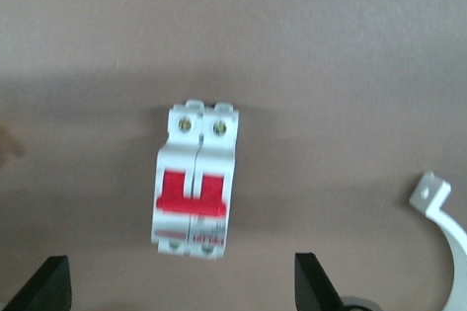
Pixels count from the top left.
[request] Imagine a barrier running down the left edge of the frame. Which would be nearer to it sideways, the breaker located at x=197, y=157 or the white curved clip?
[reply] The breaker
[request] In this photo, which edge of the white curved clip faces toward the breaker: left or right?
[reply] Left
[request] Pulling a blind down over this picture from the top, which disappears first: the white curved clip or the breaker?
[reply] The breaker
